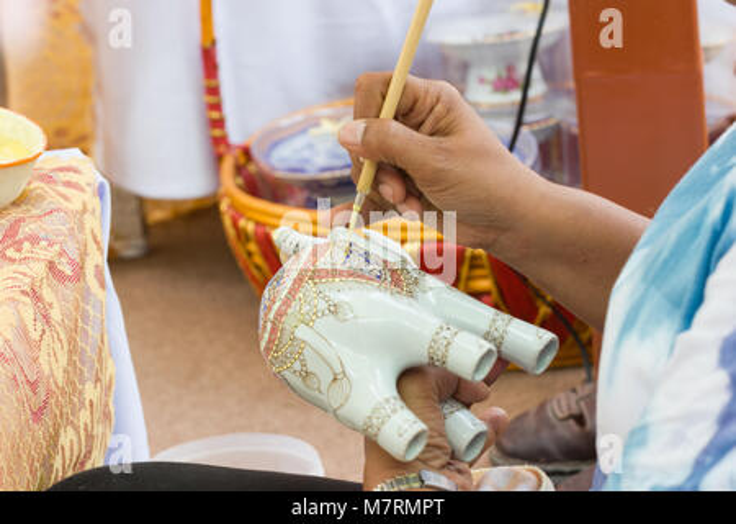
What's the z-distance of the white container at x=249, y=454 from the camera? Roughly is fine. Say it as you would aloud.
One hundred sixty-one centimetres
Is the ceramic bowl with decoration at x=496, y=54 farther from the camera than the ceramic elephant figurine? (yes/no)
Yes
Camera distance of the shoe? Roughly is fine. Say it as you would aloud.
One hundred seventy-four centimetres
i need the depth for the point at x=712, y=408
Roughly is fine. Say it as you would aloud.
Ninety-two centimetres
